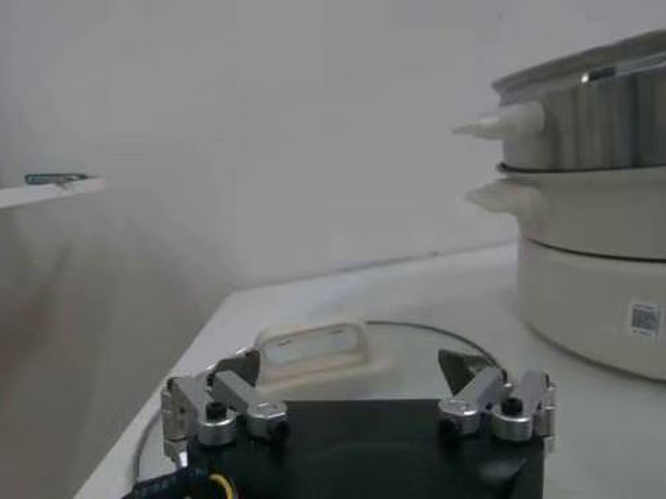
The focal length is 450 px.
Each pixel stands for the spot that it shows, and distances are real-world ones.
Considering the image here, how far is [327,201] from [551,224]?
40.8 centimetres

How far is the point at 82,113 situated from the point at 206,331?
1.330 ft

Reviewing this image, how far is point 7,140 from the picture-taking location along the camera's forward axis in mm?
698

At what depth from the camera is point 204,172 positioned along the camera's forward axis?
27.36 inches

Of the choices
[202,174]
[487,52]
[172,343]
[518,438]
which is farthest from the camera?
[172,343]

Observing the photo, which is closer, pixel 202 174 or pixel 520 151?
pixel 520 151

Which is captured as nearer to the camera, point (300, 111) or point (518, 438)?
point (518, 438)

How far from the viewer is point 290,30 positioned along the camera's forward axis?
643 millimetres

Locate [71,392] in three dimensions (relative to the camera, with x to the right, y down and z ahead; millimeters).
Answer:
(-477, 260, 794)

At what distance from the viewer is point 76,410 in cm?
80.2

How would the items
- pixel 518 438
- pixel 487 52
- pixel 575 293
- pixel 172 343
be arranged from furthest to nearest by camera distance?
1. pixel 172 343
2. pixel 487 52
3. pixel 575 293
4. pixel 518 438

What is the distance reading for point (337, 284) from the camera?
2.166 ft

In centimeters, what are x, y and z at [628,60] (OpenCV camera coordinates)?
(16.7, -10.7, 25.6)

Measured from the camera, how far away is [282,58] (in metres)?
0.652

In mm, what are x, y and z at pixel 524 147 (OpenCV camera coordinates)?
(141, -75, 333)

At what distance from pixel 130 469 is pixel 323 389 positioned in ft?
0.488

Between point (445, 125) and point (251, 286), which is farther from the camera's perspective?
point (251, 286)

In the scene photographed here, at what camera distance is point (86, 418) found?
0.805 m

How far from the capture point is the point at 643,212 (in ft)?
0.877

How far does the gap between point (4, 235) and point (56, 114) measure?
0.744ft

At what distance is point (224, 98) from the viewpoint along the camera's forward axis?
2.193ft

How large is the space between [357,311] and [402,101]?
0.321 meters

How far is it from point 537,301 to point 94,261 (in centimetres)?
67.8
